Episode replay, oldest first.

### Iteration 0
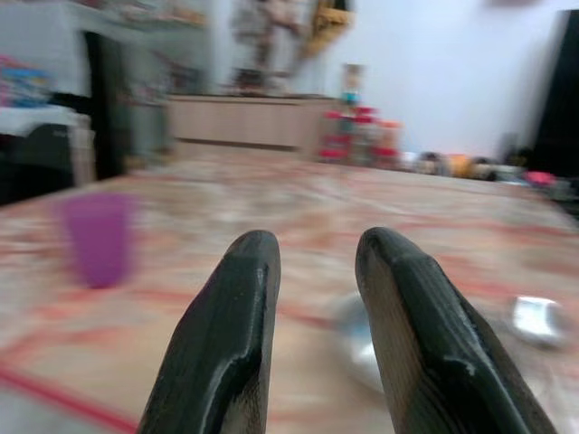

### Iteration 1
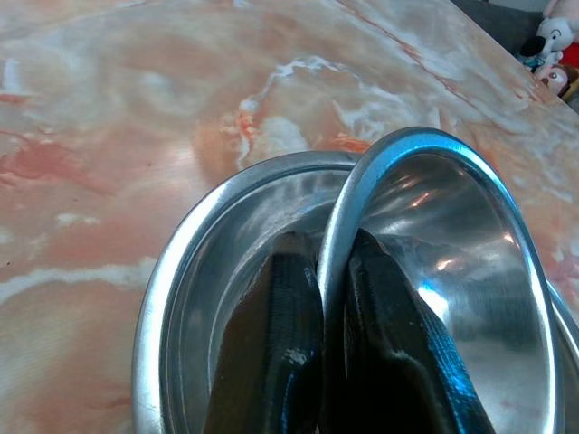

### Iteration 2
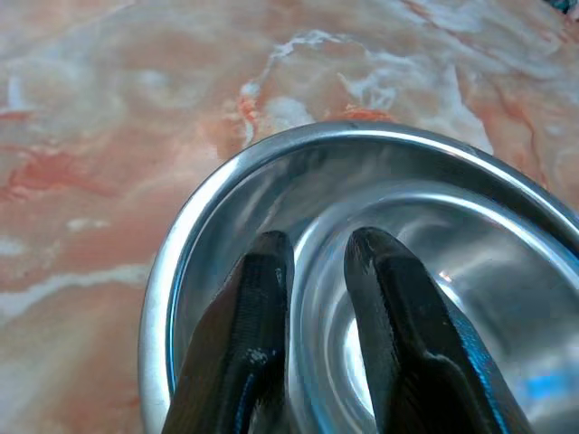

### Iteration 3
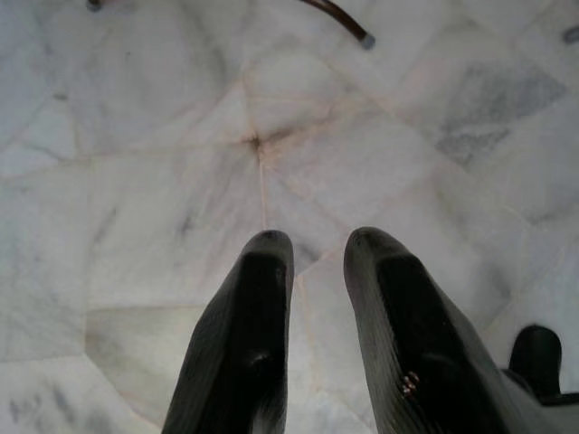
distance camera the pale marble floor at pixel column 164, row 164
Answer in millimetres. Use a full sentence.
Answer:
From the look of it, the pale marble floor at pixel column 164, row 164 is 787 mm from the camera.
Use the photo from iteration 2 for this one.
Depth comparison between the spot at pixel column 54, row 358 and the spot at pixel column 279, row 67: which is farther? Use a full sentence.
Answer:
Of the spot at pixel column 54, row 358 and the spot at pixel column 279, row 67, the more remote from the camera is the spot at pixel column 279, row 67.
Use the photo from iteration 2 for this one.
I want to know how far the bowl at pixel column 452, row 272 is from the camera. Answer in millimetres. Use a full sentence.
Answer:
From the look of it, the bowl at pixel column 452, row 272 is 161 mm from the camera.
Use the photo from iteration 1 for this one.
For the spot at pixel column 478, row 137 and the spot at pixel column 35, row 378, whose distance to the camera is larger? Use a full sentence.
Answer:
Of the spot at pixel column 478, row 137 and the spot at pixel column 35, row 378, the one farther from the camera is the spot at pixel column 478, row 137.
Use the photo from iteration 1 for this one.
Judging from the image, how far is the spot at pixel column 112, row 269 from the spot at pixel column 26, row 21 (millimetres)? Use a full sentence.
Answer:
From the spot at pixel column 112, row 269 to the spot at pixel column 26, row 21 it is 192 mm.
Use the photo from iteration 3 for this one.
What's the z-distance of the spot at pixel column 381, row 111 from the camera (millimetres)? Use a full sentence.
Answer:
The z-distance from the camera to the spot at pixel column 381, row 111 is 733 mm.
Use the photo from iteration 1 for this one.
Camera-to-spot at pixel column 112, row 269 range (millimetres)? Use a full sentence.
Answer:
The depth of the spot at pixel column 112, row 269 is 158 mm.
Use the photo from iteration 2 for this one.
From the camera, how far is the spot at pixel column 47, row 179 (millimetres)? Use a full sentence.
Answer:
Looking through the camera, the spot at pixel column 47, row 179 is about 180 mm away.
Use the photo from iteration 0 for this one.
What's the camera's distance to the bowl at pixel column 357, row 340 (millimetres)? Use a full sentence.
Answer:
Relative to the camera, the bowl at pixel column 357, row 340 sits at a depth of 287 mm.
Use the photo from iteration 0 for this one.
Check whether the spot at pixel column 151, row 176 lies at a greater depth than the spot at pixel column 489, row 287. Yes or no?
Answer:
Yes.
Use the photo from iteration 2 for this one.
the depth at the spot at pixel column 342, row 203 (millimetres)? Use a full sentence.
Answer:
The picture puts the spot at pixel column 342, row 203 at a depth of 153 mm.
